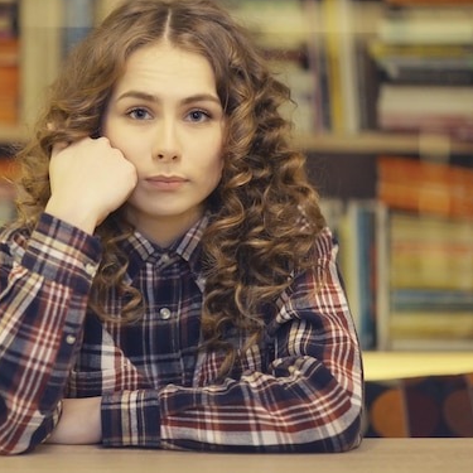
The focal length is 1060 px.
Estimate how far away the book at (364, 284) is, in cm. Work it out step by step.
Opposite edges: (363, 200), (366, 350)
Actual size ~ 34.5 cm
Size in the image = sqrt((366 - 363)**2 + (350 - 200)**2) = 150 px
Distance = focal length * actual size / size in the image = 1060 * 34.5 / 150 = 243.8 cm
